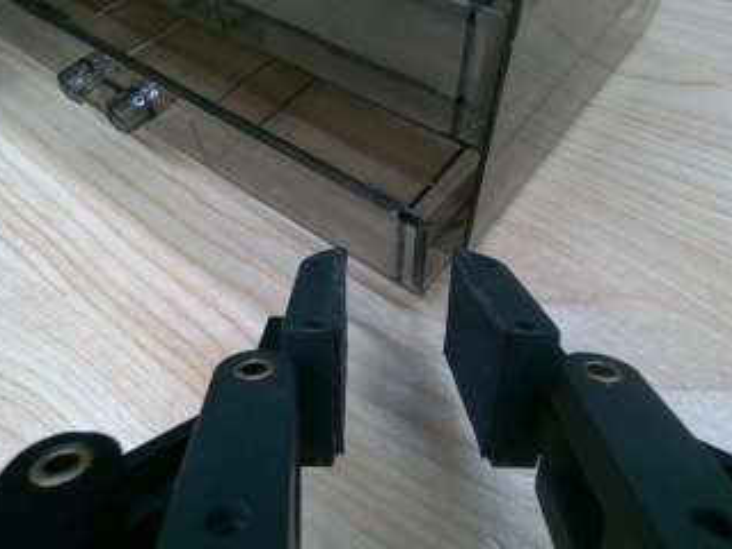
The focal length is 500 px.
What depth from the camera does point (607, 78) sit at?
172 mm

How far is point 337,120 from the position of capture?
0.166 meters

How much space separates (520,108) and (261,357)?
73 millimetres

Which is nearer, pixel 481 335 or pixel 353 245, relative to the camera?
pixel 481 335

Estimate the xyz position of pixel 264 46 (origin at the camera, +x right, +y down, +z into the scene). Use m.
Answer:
(-0.027, -0.060, 0.129)

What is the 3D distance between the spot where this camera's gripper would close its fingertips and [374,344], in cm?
1.8

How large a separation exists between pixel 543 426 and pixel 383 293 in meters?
0.064

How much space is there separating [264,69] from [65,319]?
4.29 inches

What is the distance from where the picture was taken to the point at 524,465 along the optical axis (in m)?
0.080

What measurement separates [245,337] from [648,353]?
100 millimetres

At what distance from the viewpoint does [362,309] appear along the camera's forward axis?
0.428 ft

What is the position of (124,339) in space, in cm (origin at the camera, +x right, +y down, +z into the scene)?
(-6.3, 1.7, 12.9)

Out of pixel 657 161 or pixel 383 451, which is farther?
pixel 657 161

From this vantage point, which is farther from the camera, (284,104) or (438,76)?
(284,104)

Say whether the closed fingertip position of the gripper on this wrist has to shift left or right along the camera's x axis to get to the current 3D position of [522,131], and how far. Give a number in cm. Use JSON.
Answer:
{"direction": "right", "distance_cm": 2.9}

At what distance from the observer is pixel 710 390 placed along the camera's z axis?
0.116 m

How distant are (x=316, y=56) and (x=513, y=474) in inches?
4.13

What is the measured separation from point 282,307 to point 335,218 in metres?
0.028

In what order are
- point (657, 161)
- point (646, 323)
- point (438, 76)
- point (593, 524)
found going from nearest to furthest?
point (593, 524)
point (438, 76)
point (646, 323)
point (657, 161)

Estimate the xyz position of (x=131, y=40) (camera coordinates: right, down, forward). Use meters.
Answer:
(-0.093, -0.093, 0.195)

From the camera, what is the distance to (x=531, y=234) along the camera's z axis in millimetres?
140

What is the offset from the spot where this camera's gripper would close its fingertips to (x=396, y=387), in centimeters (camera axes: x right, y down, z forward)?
(0.0, 2.1, 0.7)

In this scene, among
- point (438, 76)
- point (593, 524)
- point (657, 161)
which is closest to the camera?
point (593, 524)

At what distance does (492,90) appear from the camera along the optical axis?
0.296 feet

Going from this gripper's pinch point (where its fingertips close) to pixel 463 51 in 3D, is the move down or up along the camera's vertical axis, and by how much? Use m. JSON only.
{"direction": "up", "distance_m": 0.046}

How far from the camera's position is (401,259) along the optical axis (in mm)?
124

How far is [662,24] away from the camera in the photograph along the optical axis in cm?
18.8
